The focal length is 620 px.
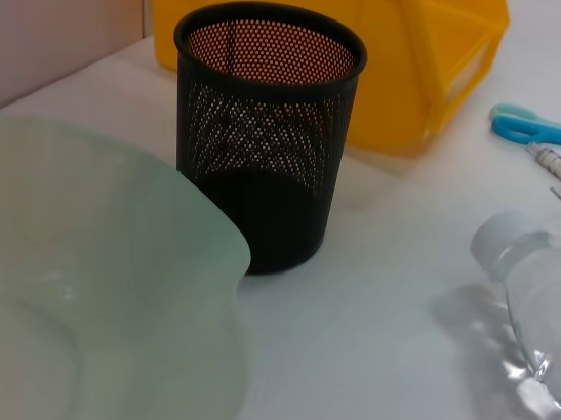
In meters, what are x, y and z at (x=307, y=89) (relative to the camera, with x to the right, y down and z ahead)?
(0.010, -0.047, 0.243)

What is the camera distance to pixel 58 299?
27.8cm

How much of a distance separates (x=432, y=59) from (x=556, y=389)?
179mm

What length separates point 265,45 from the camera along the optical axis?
31.1 cm

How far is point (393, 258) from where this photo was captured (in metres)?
0.33

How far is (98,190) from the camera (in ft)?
0.92

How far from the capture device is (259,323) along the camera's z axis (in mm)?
284

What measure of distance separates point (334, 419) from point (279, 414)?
0.073ft

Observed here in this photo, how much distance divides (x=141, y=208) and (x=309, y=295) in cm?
9.0

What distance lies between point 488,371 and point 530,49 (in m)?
0.38

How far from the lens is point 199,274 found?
0.793 feet

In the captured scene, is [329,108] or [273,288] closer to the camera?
[329,108]

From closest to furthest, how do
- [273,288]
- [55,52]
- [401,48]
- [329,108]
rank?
[329,108] < [273,288] < [401,48] < [55,52]

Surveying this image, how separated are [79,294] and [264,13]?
157 millimetres

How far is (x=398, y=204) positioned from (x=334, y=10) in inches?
4.56

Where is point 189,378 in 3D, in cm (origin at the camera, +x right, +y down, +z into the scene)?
(-3.6, 6.6, 24.3)

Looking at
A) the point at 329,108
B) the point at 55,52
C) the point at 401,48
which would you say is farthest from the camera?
the point at 55,52

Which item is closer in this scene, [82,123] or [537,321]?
[537,321]

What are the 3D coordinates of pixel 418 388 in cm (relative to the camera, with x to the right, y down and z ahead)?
(5.9, 7.6, 26.6)

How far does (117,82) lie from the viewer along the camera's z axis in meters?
0.43

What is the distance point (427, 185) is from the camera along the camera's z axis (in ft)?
1.25

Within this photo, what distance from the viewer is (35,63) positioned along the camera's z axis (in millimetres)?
402
